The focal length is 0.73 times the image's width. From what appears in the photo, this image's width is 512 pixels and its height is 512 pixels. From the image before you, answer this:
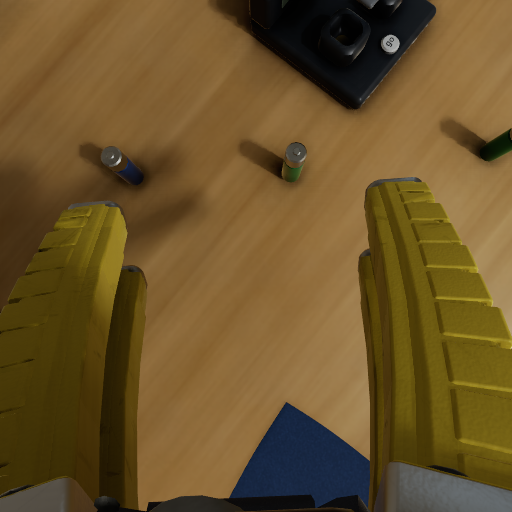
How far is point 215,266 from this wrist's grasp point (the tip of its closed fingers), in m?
0.148

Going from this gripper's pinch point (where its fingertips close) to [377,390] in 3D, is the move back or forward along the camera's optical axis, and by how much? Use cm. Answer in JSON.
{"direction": "back", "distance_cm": 4.6}

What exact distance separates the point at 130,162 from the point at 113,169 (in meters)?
0.016

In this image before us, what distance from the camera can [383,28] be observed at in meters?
0.288

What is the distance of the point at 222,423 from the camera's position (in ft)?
0.928

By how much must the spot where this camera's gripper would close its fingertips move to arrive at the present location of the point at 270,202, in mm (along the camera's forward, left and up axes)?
(148, -15, 38)

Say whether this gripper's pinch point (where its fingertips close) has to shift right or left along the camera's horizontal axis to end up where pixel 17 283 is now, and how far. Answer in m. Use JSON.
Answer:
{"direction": "left", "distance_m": 0.060}

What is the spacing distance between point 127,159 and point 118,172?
0.011m

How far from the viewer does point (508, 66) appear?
0.301 meters

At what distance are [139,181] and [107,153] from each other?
0.047 metres

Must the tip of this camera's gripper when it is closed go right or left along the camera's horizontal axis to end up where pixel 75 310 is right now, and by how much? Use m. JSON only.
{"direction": "left", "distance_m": 0.041}

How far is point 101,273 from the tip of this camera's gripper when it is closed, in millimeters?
59

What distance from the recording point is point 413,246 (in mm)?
100

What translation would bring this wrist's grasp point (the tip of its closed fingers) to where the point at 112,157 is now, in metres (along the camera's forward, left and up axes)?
(0.101, 0.091, 0.060)

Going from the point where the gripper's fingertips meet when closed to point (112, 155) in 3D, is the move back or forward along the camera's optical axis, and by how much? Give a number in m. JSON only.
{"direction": "forward", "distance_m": 0.101}

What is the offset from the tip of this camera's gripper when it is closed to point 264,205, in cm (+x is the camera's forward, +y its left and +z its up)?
(14.8, -1.0, 3.5)

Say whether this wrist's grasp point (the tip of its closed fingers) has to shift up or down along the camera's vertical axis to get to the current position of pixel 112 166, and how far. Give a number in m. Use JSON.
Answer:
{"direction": "up", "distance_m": 0.055}

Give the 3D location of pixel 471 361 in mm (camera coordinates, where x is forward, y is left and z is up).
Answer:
(69, -39, -19)

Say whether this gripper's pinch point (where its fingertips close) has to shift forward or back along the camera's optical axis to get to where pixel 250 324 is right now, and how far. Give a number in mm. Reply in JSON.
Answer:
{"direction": "forward", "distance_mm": 141}

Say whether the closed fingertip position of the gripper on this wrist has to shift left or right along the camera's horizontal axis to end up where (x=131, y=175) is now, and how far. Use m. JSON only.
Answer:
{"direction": "left", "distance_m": 0.088}
